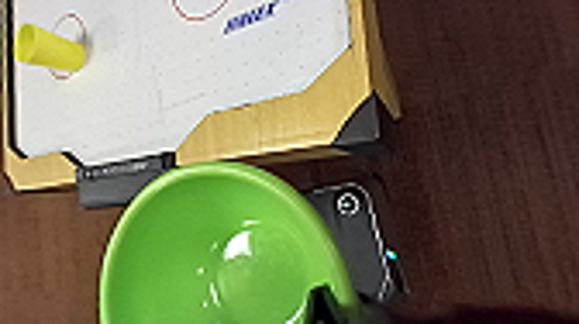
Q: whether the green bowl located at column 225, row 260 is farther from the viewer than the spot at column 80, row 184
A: no
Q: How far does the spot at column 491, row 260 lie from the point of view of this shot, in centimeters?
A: 90.7 centimeters
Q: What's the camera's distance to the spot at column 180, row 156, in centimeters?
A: 43.5 centimeters
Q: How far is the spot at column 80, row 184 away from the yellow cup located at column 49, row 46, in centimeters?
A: 24.0 centimeters
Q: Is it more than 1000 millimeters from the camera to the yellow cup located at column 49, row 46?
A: no
